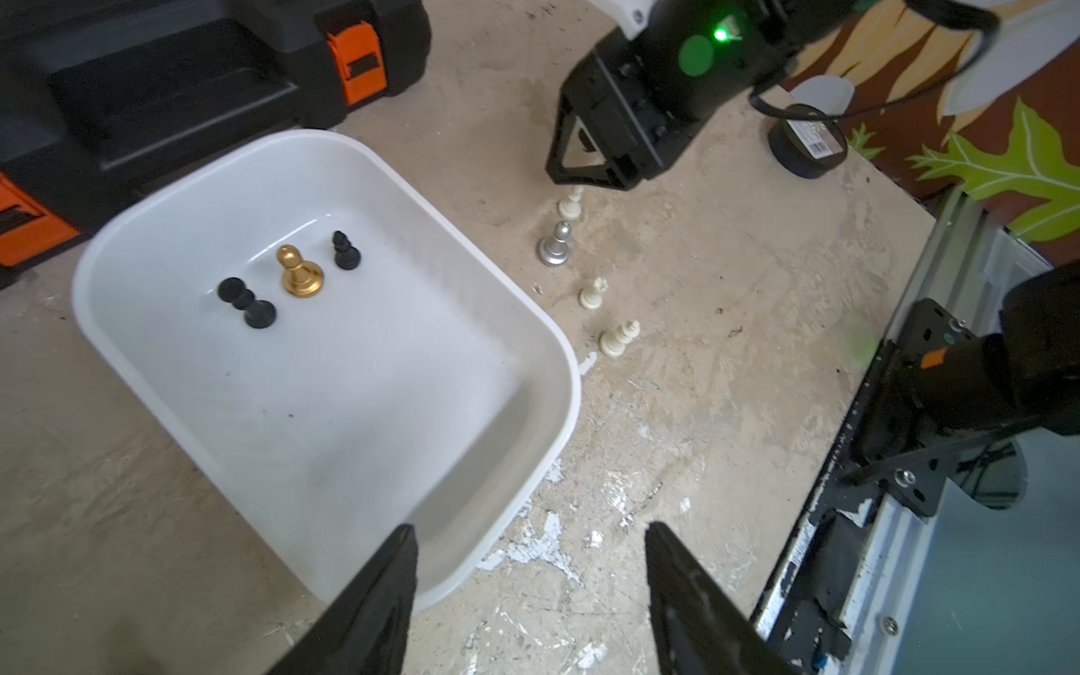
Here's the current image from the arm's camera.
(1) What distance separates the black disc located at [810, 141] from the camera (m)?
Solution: 0.409 m
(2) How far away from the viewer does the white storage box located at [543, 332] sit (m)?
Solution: 0.225 m
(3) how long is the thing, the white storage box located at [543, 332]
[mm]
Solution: 245 mm
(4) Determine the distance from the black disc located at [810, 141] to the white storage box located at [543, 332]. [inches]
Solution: 15.6 in
